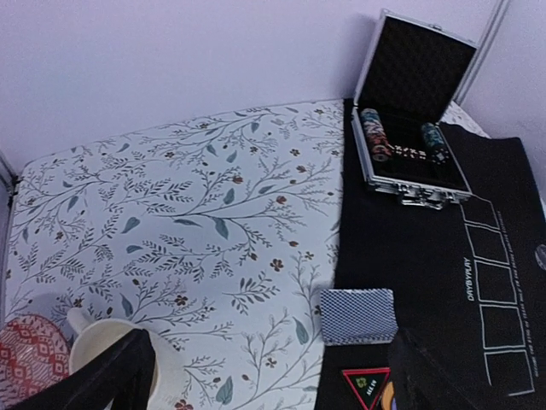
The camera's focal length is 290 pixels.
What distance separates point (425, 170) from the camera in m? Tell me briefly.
0.490 m.
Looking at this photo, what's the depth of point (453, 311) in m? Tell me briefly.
0.337 m or so.
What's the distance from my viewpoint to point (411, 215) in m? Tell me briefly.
Maybe 0.434 m.
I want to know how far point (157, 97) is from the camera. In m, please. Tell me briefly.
It's 0.458 m away.
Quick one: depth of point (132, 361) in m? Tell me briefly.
It's 0.077 m away.
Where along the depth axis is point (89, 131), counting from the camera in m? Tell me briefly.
Looks like 0.445 m.
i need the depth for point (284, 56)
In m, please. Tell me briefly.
That's 0.489 m.
